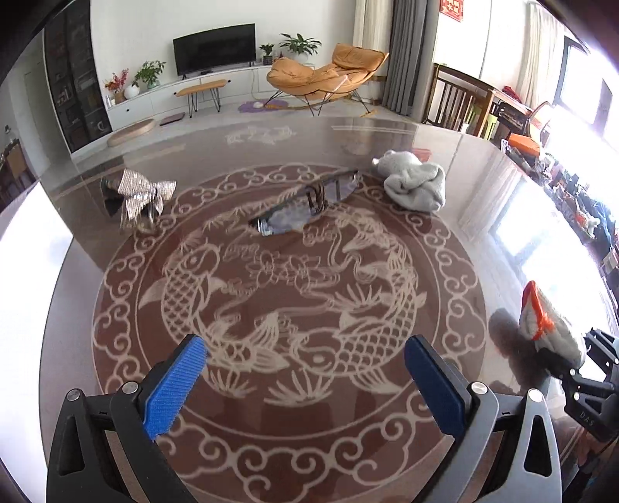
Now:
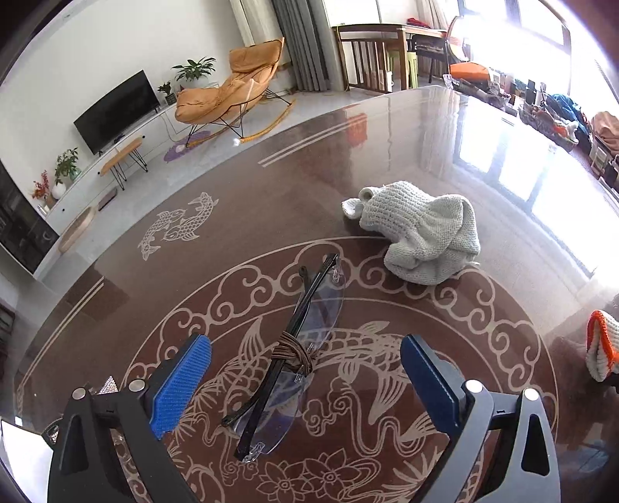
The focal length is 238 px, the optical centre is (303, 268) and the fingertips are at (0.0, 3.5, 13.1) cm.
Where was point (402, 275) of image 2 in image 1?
[391, 194]
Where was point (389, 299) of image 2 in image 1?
[380, 205]
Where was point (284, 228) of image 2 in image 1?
[335, 159]
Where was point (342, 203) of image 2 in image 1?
[373, 158]
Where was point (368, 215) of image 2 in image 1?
[383, 160]
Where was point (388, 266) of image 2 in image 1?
[385, 184]
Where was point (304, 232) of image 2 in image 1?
[345, 164]
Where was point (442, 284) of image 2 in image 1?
[415, 213]
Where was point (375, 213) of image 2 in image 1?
[387, 160]
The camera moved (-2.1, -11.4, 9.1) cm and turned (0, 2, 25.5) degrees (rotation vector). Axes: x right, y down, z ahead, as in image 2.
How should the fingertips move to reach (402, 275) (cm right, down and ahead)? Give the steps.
Same point in image 1: (391, 194)
Lens distortion: too large to triangulate
Depth ≈ 14.0 cm
Right of the camera ≈ 6.2 cm
Down from the camera ≈ 0.4 cm
From the fingertips = (right, down, depth) - fingertips = (6.2, 0.4, 14.0) - (0.0, 3.5, 13.1) = (6.2, -3.1, 0.9) cm
Would the fingertips close on that exact spot? no
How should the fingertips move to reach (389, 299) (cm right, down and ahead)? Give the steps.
Same point in image 1: (380, 205)
Lens distortion: too large to triangulate
Depth ≈ 15.0 cm
Right of the camera ≈ 5.7 cm
Down from the camera ≈ 2.1 cm
From the fingertips = (right, down, depth) - fingertips = (5.7, 2.1, 15.0) - (0.0, 3.5, 13.1) = (5.7, -1.4, 1.9) cm
Would the fingertips close on that exact spot? no
